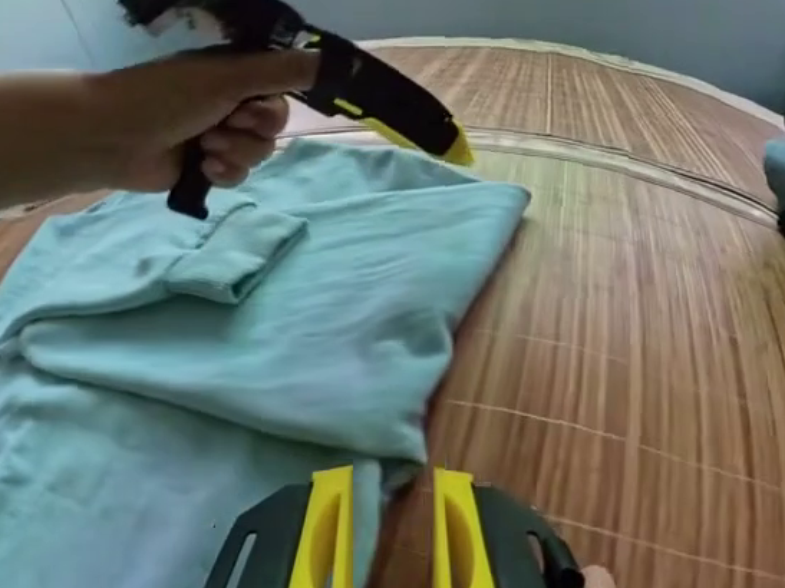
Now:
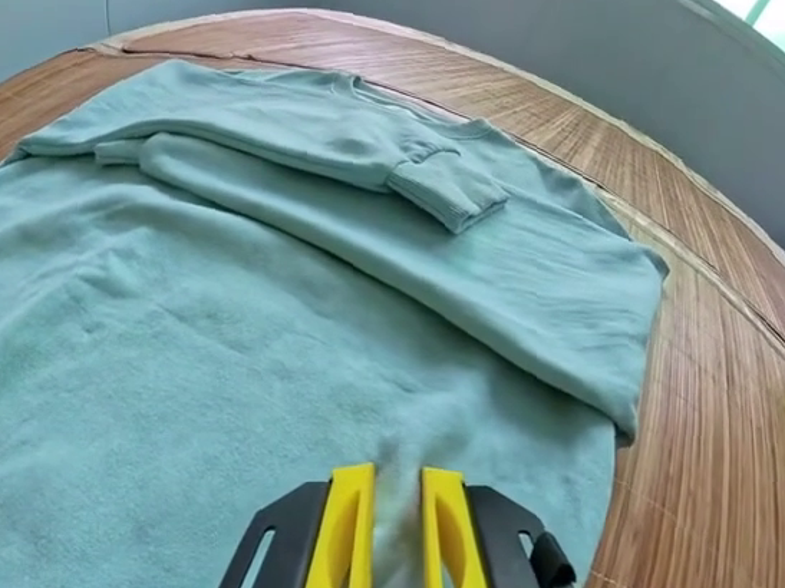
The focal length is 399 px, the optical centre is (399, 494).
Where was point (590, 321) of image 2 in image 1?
[370, 327]
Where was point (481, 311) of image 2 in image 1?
[231, 391]
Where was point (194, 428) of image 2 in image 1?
[68, 573]
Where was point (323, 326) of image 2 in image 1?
[130, 461]
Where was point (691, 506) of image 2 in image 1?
[555, 500]
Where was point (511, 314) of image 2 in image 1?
[273, 371]
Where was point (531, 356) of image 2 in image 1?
[277, 416]
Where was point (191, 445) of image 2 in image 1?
[68, 586]
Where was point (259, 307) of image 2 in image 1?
[92, 463]
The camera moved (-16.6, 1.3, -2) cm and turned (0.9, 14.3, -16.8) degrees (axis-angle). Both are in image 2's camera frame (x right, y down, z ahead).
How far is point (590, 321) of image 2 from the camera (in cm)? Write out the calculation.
Same point in image 1: (370, 327)
Lens distortion: too large to triangulate
Estimated depth: about 23.0 cm
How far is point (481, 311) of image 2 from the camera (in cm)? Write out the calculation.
Same point in image 1: (231, 391)
Lens distortion: too large to triangulate
Estimated depth: about 20.2 cm
